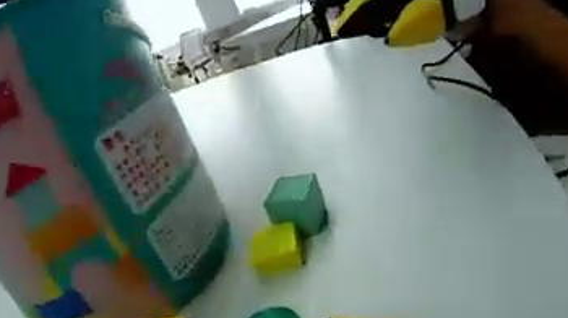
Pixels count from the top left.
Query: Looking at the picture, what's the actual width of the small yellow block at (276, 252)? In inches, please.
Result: 1.2 in
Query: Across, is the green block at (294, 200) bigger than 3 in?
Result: no
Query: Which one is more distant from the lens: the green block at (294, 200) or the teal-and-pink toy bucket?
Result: the green block
